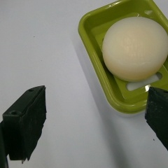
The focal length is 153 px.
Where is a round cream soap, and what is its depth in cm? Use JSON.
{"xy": [135, 47], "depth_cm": 14.3}
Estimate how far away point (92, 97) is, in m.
0.184
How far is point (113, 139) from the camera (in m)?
0.163
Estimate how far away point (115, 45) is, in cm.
15.2
